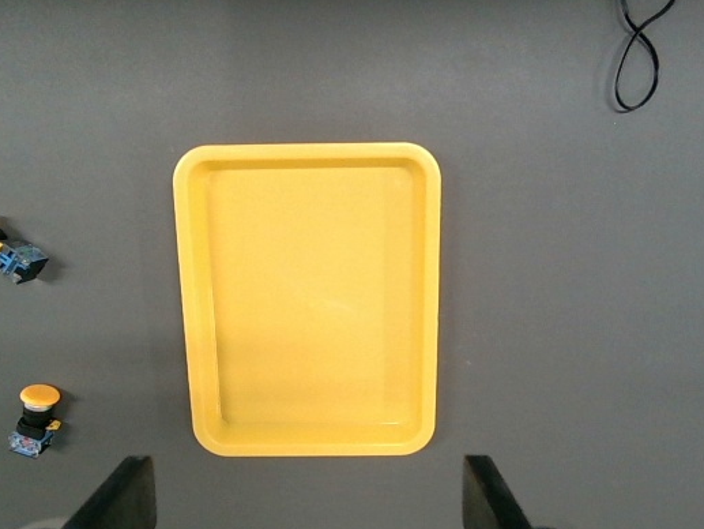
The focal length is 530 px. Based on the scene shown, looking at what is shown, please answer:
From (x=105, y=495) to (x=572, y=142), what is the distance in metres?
0.545

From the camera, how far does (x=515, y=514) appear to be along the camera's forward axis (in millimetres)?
116

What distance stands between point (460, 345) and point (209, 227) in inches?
11.92

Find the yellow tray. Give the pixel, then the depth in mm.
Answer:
(307, 300), 573 mm

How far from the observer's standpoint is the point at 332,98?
0.542 m

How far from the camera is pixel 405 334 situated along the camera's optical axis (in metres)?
0.580

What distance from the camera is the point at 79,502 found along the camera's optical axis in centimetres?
61.3

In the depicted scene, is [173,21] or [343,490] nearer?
[173,21]

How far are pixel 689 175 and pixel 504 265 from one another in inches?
8.20

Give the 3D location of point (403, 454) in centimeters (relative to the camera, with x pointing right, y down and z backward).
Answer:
(6.0, 22.1, -60.6)

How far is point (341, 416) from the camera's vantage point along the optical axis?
596 millimetres

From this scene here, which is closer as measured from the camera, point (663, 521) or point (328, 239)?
point (328, 239)

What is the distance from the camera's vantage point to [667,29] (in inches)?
21.05

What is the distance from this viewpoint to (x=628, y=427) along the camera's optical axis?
23.72 inches

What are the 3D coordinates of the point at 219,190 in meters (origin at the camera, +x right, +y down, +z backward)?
(-0.139, -0.078, -0.552)

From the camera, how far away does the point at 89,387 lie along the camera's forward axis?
59.0cm

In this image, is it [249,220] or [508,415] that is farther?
[508,415]

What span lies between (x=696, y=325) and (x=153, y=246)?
59.9 cm
